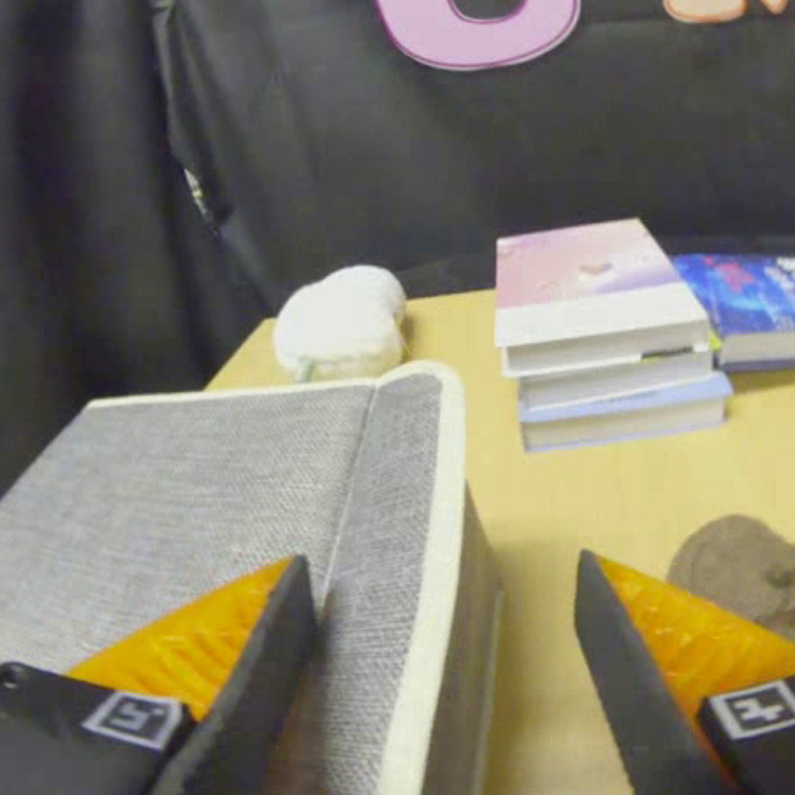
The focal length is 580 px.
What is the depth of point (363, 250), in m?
0.885
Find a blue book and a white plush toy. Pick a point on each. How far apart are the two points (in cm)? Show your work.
Blue book: pixel (676, 408), depth ≈ 43.1 cm
White plush toy: pixel (340, 317), depth ≈ 54.4 cm
Gap in the image plane ≈ 29.8 cm
Depth gap = 54.4 − 43.1 = 11.3 cm
Straight-line distance = √(gap in the image plane² + depth gap²) = √(29.8² + 11.3²) = 31.9 cm
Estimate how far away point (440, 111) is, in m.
0.762
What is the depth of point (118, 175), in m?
0.656
